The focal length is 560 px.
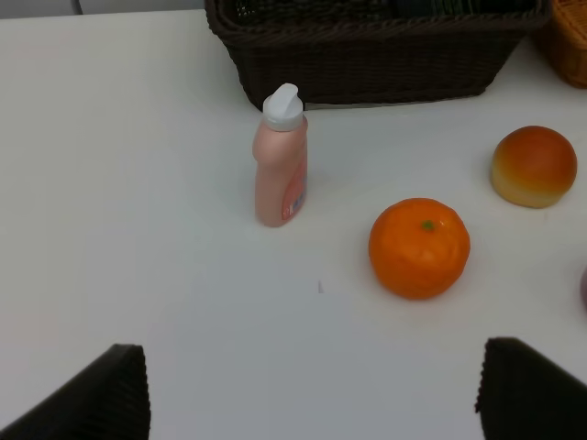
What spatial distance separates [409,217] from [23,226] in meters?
0.300

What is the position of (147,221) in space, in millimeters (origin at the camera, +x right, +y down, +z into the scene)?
(-117, 3, 453)

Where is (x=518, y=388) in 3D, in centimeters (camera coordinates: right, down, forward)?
(4.0, 3.0, 9.9)

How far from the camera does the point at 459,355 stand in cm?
39.0

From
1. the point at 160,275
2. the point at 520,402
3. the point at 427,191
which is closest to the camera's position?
the point at 520,402

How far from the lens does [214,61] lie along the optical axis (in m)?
0.570

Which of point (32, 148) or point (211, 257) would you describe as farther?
point (32, 148)

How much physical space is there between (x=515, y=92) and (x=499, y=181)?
0.134 meters

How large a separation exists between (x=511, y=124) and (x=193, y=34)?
33.6 centimetres

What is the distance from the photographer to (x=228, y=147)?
0.503 m

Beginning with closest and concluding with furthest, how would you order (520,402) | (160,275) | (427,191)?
(520,402), (160,275), (427,191)

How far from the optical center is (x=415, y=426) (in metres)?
0.359

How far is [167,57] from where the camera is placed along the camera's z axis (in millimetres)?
573

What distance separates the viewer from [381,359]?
1.267 feet

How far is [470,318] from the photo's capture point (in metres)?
0.407

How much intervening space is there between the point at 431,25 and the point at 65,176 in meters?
0.330

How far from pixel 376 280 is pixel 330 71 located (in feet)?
0.630

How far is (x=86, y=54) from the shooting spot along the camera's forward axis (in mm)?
572

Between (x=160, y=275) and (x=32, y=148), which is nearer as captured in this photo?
(x=160, y=275)

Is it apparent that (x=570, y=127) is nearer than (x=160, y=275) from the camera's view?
No

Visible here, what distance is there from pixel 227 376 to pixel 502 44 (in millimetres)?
360

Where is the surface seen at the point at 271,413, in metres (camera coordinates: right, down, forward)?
(-0.014, 0.127, 0.361)

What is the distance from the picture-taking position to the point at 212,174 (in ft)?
1.589
